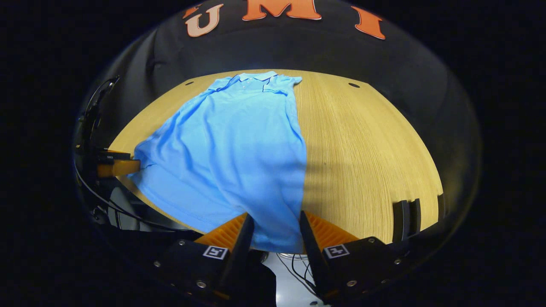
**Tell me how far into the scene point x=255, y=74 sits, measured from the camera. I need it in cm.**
Roughly 47.7 cm from the viewpoint.

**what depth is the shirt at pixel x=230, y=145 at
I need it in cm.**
I'd say 20.7 cm.

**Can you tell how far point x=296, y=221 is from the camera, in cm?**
Somewhere near 13.2 cm.

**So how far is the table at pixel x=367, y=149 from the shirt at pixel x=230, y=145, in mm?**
Looks like 235 mm.

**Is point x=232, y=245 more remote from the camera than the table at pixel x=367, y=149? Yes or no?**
No.

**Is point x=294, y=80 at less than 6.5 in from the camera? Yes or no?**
No.

